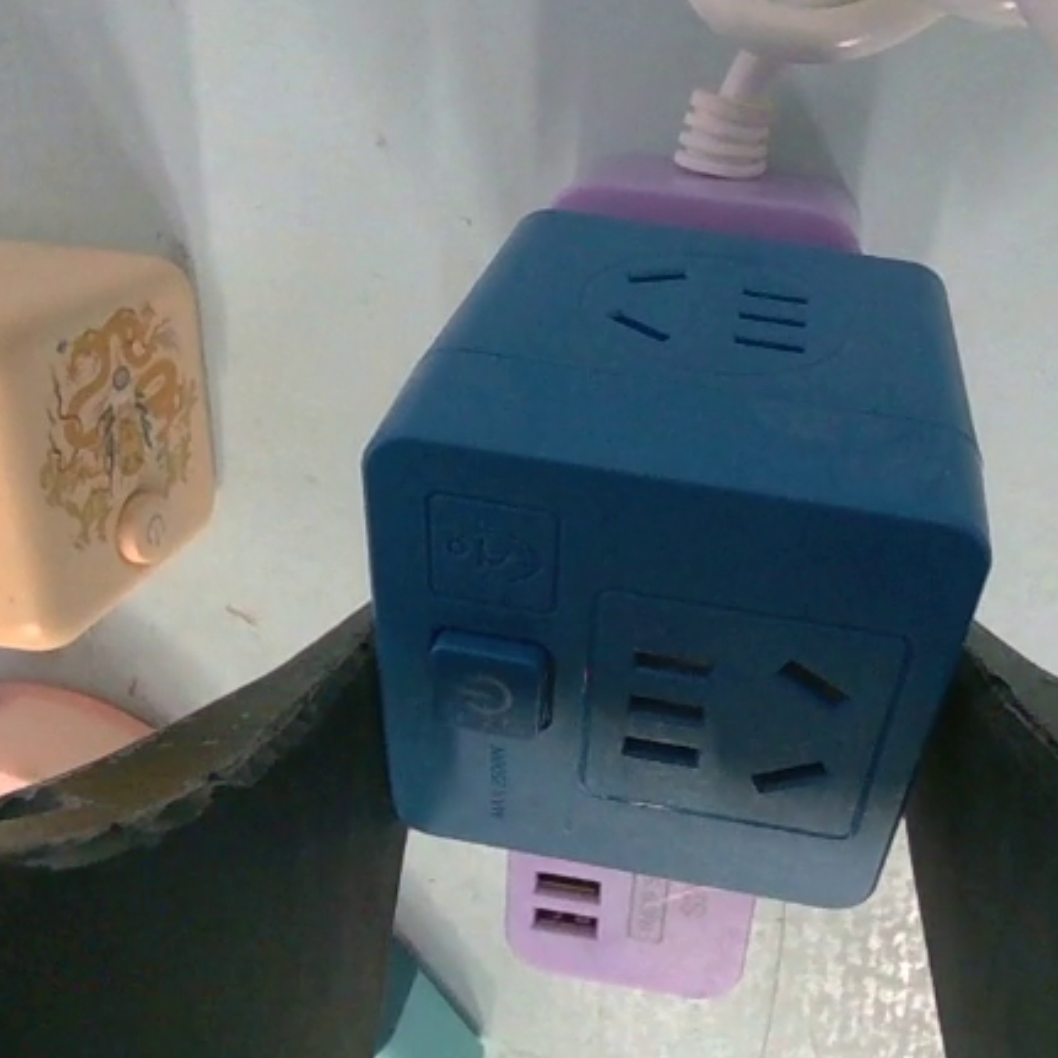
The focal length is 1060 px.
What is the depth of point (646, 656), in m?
0.11
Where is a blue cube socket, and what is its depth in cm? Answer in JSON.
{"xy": [676, 467], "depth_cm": 9.9}
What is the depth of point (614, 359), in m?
0.11
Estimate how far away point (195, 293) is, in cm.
17.8
